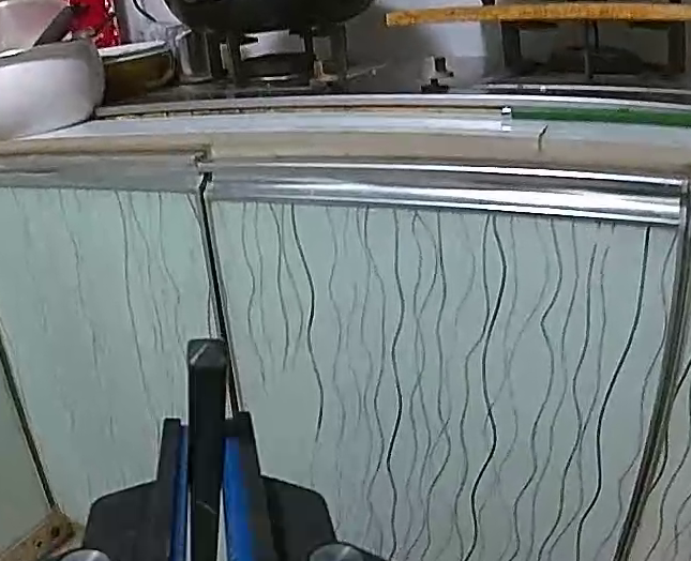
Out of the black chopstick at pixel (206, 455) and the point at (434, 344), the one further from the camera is the point at (434, 344).
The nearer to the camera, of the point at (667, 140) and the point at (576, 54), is the point at (667, 140).
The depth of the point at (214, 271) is 67.0 cm.
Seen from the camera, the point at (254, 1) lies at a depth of 75.1 cm.
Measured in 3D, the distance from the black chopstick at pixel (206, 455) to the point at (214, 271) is 57.1 cm.
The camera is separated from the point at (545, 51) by 75.2 cm.
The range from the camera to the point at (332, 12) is 81.2 cm.
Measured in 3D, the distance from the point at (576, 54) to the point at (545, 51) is 4.0 cm.
